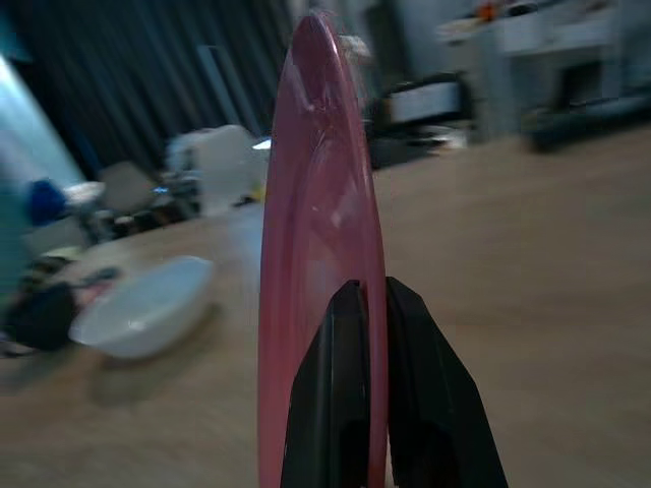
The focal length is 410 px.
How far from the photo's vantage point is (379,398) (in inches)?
2.70

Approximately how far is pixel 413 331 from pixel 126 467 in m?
0.305

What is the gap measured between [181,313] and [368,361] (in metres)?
0.358

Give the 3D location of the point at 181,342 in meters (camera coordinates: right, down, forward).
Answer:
(-0.147, 0.105, 0.421)

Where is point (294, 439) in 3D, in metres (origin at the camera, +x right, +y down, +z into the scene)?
(-0.005, 0.033, 0.067)

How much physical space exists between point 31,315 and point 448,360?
54.3 centimetres

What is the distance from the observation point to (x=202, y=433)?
296 mm

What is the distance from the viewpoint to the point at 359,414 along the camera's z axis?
0.218 ft

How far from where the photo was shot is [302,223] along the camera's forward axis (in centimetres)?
18.8

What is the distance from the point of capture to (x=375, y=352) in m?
0.073

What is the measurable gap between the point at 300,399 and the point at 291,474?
0.039ft

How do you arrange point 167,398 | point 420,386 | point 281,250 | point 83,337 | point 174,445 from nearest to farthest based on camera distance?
1. point 420,386
2. point 281,250
3. point 174,445
4. point 167,398
5. point 83,337

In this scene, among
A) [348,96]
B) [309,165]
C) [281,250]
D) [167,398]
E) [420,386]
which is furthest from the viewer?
[167,398]

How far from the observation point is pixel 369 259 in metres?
0.079

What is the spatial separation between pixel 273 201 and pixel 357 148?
130 millimetres

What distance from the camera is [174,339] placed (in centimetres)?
40.8

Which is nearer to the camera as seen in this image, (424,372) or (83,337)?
(424,372)

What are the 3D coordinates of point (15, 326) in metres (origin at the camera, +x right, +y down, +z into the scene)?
(-0.352, 0.100, 0.468)

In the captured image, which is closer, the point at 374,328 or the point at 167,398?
the point at 374,328

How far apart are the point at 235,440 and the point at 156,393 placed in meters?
0.116

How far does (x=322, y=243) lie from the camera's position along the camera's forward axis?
0.170 meters

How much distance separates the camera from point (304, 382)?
0.073 metres
